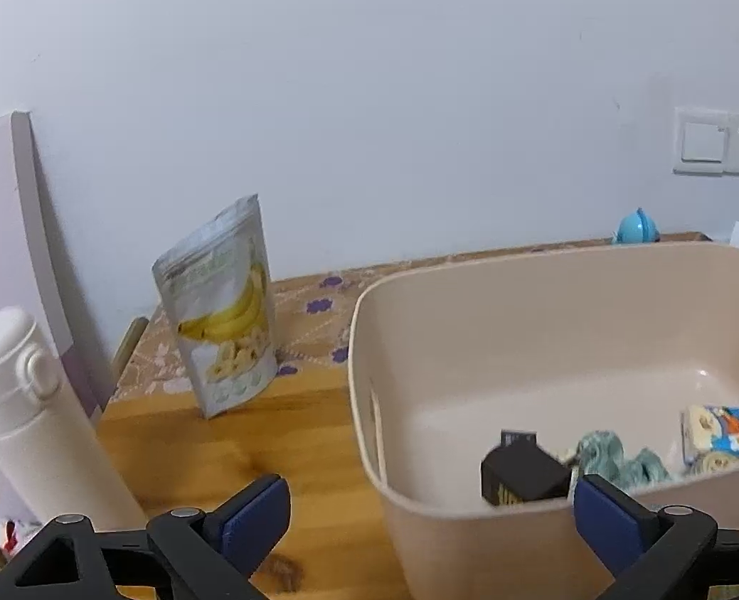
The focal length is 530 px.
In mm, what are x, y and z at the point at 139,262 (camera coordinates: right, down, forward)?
(-291, -52, 627)

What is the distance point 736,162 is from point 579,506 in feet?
2.295

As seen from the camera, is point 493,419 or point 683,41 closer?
point 493,419

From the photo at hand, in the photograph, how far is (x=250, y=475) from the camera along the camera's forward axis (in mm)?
370

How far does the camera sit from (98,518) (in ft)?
0.900

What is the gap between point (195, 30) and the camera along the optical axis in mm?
507

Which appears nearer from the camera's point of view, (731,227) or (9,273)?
(9,273)

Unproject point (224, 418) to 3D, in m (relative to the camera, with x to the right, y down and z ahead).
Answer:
(-0.125, 0.098, 0.431)

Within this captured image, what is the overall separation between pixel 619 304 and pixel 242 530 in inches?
13.10

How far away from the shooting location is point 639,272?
0.350 metres

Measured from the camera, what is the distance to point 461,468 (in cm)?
34.4

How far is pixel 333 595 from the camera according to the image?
0.894 feet

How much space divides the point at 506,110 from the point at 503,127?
0.021 m

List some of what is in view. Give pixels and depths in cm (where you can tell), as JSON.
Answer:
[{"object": "colourful snack packet", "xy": [727, 429], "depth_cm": 29.4}, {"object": "teal cloth", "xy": [619, 458]}, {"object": "black box", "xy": [516, 480], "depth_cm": 25.8}, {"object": "white thermos", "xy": [29, 416], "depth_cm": 23.1}, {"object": "banana chips pouch", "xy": [222, 309], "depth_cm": 41.5}, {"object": "beige plastic bin", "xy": [576, 287], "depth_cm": 35.5}]

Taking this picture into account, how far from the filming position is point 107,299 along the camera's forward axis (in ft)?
2.121

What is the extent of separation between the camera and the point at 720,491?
0.167 m

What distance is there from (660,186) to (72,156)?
743 millimetres

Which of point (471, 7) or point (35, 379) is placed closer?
point (35, 379)
